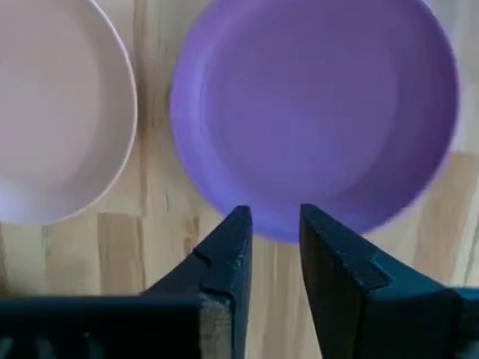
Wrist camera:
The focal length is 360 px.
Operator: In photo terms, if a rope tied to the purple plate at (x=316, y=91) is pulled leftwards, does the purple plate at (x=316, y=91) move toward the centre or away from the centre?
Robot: Toward the centre
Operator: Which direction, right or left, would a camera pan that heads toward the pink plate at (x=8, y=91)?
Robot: Left
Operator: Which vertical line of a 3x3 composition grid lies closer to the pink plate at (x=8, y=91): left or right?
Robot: Left
